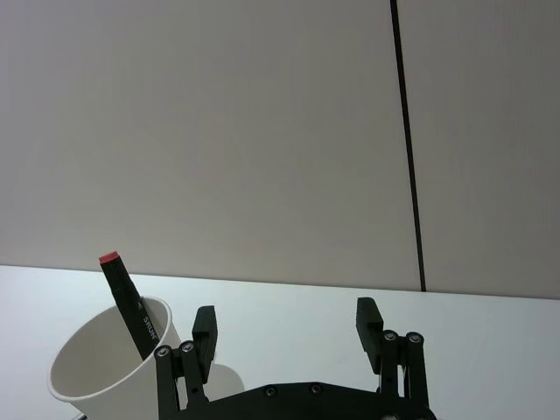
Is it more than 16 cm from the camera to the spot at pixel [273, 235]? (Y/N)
Y.
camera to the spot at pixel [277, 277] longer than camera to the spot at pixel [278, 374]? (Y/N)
Y.
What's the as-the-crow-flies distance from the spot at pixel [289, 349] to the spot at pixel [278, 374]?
From the spot at pixel [289, 349] to the spot at pixel [278, 374] it is 2.8 cm.
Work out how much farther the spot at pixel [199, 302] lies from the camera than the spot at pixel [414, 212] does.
Along the optical axis, the spot at pixel [199, 302] is offset behind the spot at pixel [414, 212] by 13.0 cm.
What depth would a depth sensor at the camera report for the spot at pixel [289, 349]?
The spot at pixel [289, 349] sits 33.9 cm from the camera.
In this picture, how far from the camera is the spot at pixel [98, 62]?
From the viewpoint of this photo, the spot at pixel [98, 62] is 33.9 cm away.
